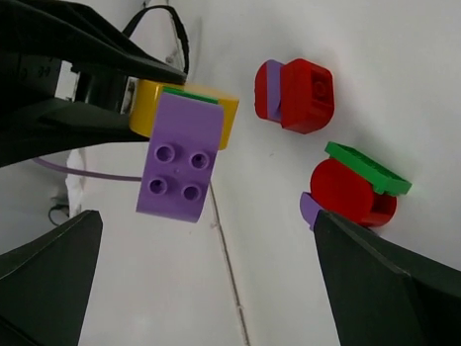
Which horizontal direction in the frame leads the small green plastic brick at (387,182) to the yellow brick at (149,89)?
Left
Toward the purple brick at (189,124): must the small green plastic brick at (387,182) shift left or right in the frame?
Left
Which way, closer to the camera or farther from it, must the small green plastic brick at (387,182) be carried to arrive at the purple brick at (189,124)?
Closer
As seen in the frame, should the small green plastic brick at (387,182) be carried up or down to reach the purple brick at (189,124)?
Up
Does the purple brick at (189,124) measure wider than 1 cm? True or false?
True
Direction in the image for moving the yellow brick at (149,89) to the small green plastic brick at (387,182)? Answer up or down.
Down
